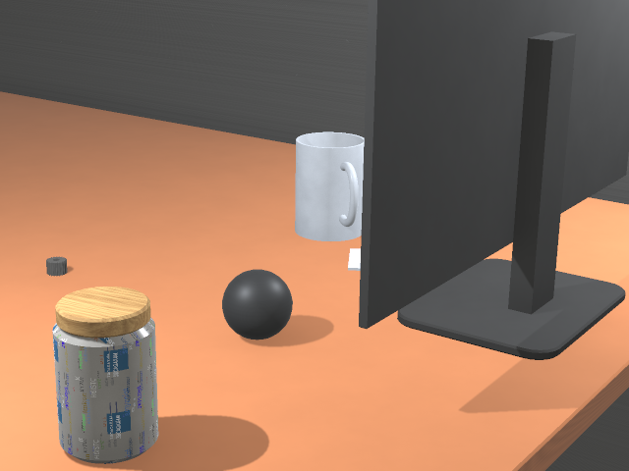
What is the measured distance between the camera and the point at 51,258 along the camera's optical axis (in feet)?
4.089

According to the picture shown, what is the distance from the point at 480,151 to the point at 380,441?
284 mm

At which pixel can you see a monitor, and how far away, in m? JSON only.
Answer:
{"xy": [488, 164], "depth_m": 1.040}

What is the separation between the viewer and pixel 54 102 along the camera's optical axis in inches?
83.29

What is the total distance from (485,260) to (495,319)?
0.571 feet

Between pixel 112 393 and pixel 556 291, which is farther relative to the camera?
pixel 556 291

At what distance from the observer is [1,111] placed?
6.677 ft

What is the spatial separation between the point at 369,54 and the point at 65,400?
0.341 m

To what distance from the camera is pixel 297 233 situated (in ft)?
4.557

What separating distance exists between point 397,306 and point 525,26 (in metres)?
0.301

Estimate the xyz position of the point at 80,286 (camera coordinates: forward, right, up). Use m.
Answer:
(1.210, -0.249, -0.054)

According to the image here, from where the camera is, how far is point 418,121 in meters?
0.913

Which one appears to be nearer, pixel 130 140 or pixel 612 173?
pixel 612 173

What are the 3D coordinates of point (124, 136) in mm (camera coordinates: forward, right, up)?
(1863, -311, 161)

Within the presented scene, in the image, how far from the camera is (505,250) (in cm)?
134.2

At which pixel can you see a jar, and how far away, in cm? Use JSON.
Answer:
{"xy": [105, 374], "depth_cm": 82.6}

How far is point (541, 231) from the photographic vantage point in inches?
43.54

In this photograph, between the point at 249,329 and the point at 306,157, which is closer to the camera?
the point at 249,329

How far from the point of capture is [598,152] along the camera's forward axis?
1.276 m
